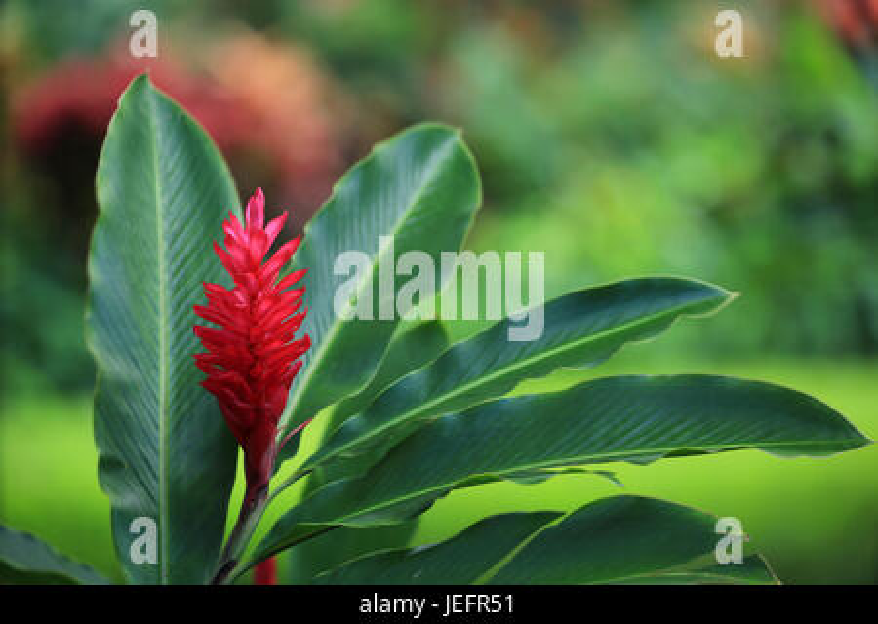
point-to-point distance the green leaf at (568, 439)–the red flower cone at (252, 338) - 18 cm
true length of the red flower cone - 17 cm
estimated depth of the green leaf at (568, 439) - 80 cm
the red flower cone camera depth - 79 cm
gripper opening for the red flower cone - 6 cm
